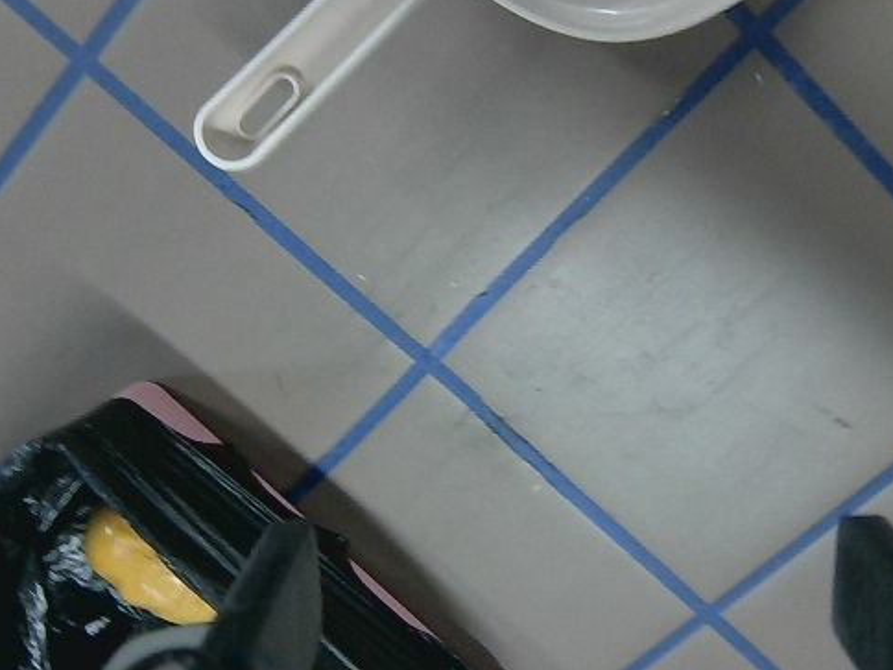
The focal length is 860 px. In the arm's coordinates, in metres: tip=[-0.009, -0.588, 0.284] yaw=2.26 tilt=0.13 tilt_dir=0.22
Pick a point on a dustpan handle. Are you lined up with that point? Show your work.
Dustpan handle: pixel (327, 39)
Where the gripper would land: (582, 200)
Offset right in the picture ≈ -0.110 m
Offset up in the picture ≈ 0.084 m
Picture right, in the arm's axes = (cos(yaw), sin(yaw)) = (cos(2.26), sin(2.26)) = (-0.636, 0.772)
Picture up, in the arm's axes = (-sin(yaw), cos(yaw)) = (-0.772, -0.636)
Move = offset right × picture right + offset up × picture up = -0.110 × (-0.636, 0.772) + 0.084 × (-0.772, -0.636) = (0.005, -0.138) m
New position = tip + move = (-0.009, -0.588) + (0.005, -0.138) = (-0.004, -0.726) m
Distance to move = √(0.005² + (-0.138)²) = 0.138 m
Lined up (within 0.02 m)? 0.138 ≥ 0.02, so no
